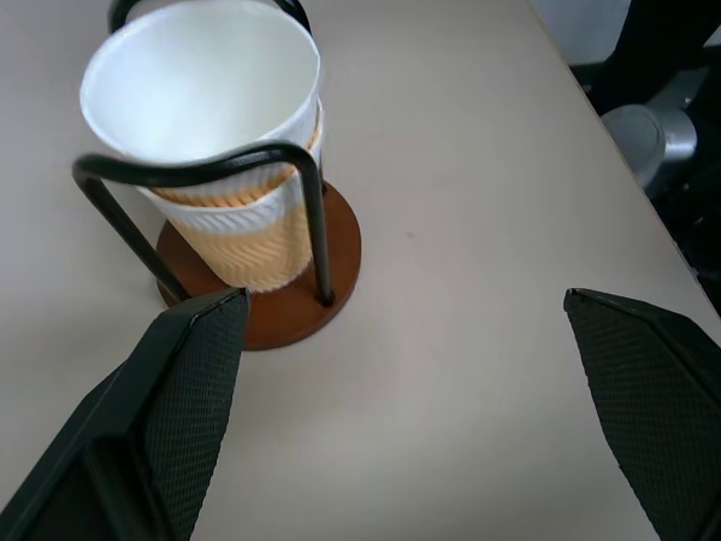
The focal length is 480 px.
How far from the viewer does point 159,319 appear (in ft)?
0.253

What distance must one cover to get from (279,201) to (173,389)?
9.2 cm

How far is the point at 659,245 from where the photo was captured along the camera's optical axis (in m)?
0.249

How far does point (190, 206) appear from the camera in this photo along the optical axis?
0.460 ft

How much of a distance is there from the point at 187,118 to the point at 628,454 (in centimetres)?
17.5

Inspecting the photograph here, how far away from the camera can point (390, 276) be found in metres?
0.234

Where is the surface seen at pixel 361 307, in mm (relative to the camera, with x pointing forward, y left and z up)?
(227, 0, -18)

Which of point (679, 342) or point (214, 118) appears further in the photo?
point (214, 118)

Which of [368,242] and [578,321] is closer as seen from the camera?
[578,321]

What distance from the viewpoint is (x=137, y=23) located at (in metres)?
0.148

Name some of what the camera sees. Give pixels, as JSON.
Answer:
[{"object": "wire cup holder", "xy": [284, 292]}]

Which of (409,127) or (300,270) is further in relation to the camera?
(409,127)

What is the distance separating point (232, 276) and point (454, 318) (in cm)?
10.3

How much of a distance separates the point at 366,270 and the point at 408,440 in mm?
81

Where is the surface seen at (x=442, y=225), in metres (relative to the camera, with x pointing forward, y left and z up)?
(0.245, -0.042, 0.023)

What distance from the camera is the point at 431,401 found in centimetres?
21.0

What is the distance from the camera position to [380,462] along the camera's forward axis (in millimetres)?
199

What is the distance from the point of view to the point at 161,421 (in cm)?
6.3
